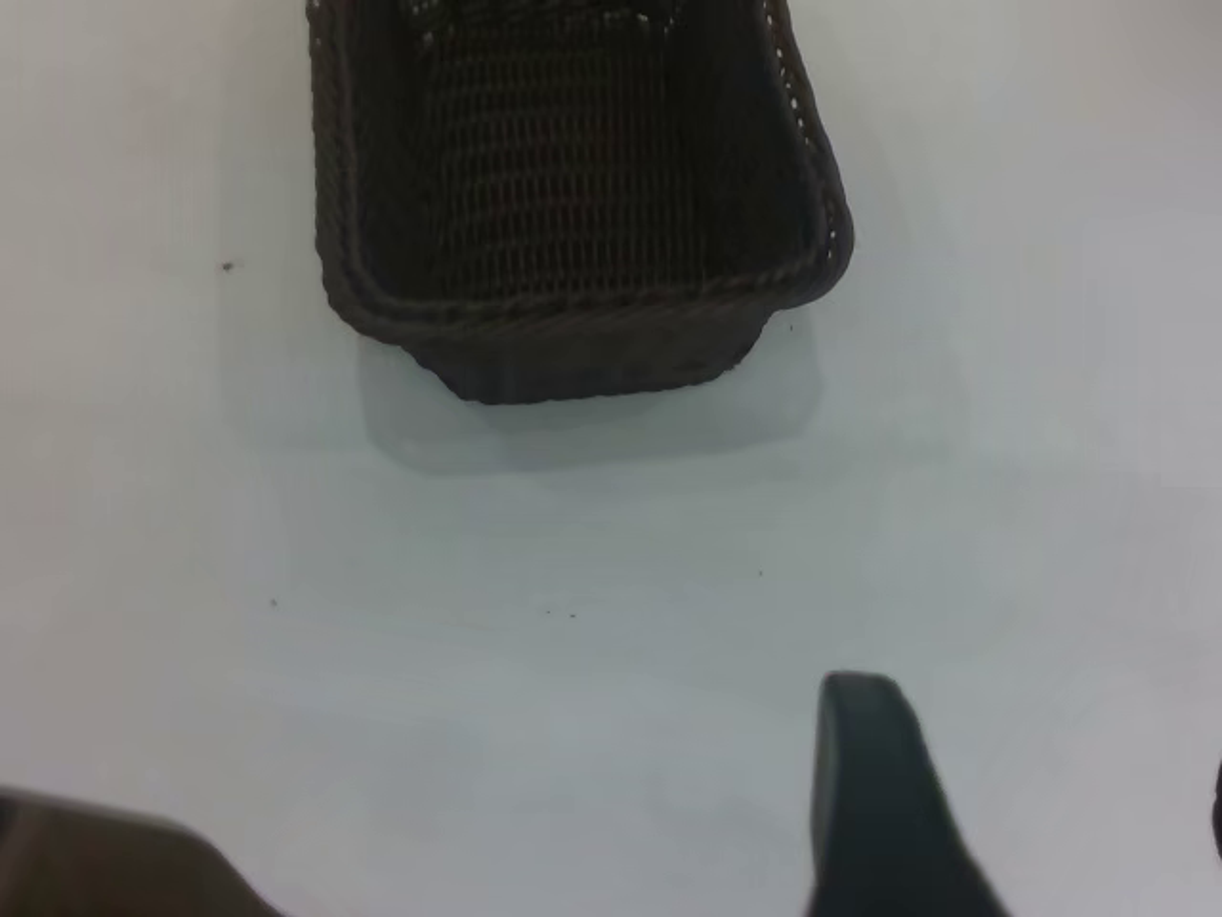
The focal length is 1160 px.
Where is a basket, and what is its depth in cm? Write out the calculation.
Location: (575, 344)
Opposite edges: (316, 202), (846, 202)
Size in the image = 846 - 316 = 530 px
Physical size ≈ 19.1 cm
Distance from the camera = focal length × physical size / size in the image = 1160 × 19.1 / 530 = 41.8 cm
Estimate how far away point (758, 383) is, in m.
0.52
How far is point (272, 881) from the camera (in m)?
0.41
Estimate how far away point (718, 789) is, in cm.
43.0
